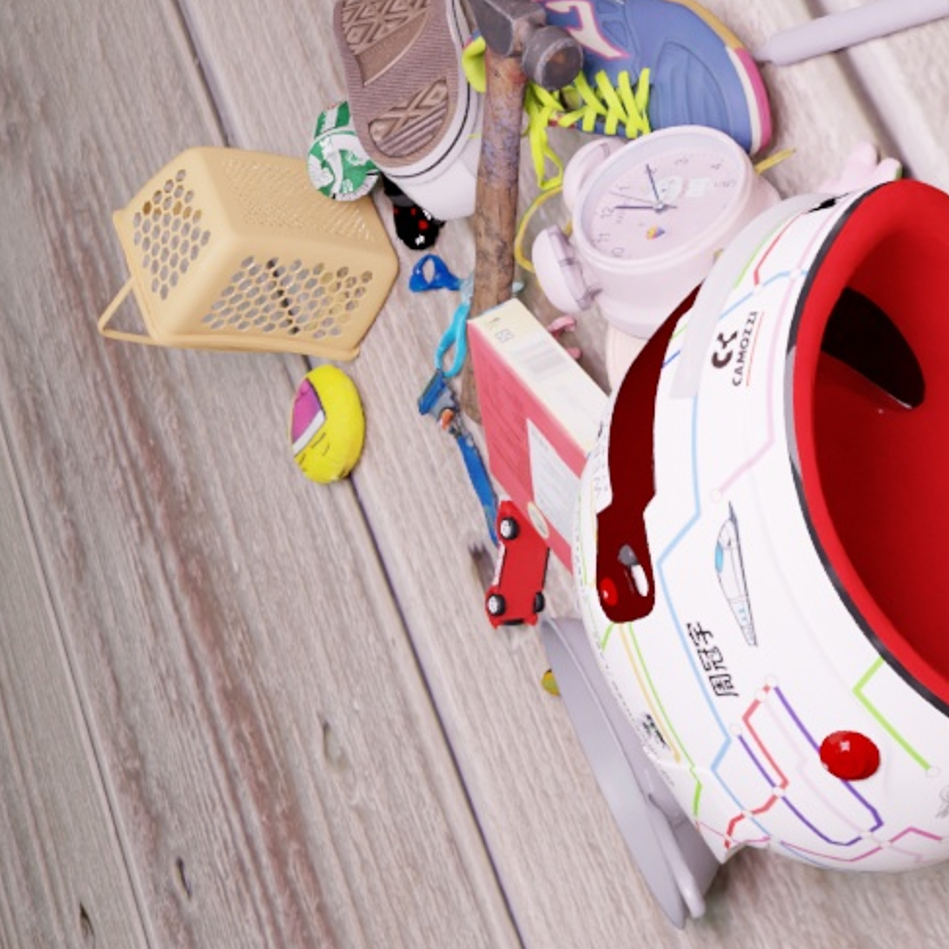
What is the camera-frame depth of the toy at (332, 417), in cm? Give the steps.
Edge pixels: (327, 364), (327, 484)
Physical span across the line of sight ≈ 9.4 cm
Span in pixels = 484 - 364 = 120 px
Focal length ≈ 1790 px
Depth = focal length × physical span / span in pixels = 1790 × 9.4 / 120 = 140.2 cm
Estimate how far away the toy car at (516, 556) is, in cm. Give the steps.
Edge pixels: (514, 502), (500, 627)
Physical span across the line of sight ≈ 8.5 cm
Span in pixels = √((514 - 500)² + (627 - 502)²) = 126 px
Depth = focal length × physical span / span in pixels = 1790 × 8.5 / 126 = 120.8 cm
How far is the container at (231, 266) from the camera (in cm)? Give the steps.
Edge pixels: (123, 257), (399, 259)
Physical span across the line of sight ≈ 20.7 cm
Span in pixels = √((399 - 123)² + (259 - 257)²) = 276 px
Depth = focal length × physical span / span in pixels = 1790 × 20.7 / 276 = 134.2 cm
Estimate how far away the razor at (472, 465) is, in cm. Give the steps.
Edge pixels: (428, 380), (495, 539)
Physical span across the line of sight ≈ 12.2 cm
Span in pixels = √((495 - 428)² + (539 - 380)²) = 173 px
Depth = focal length × physical span / span in pixels = 1790 × 12.2 / 173 = 126.2 cm
